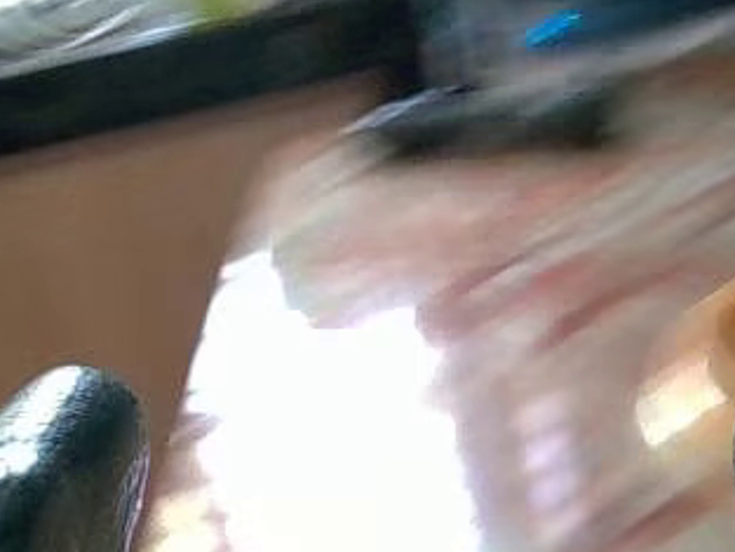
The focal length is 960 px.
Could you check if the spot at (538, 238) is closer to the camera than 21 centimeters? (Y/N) N.
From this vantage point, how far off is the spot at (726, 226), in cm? 47.1 centimeters.
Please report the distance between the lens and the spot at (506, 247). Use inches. 20.0 inches.
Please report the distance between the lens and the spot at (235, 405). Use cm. 39.7 centimeters.
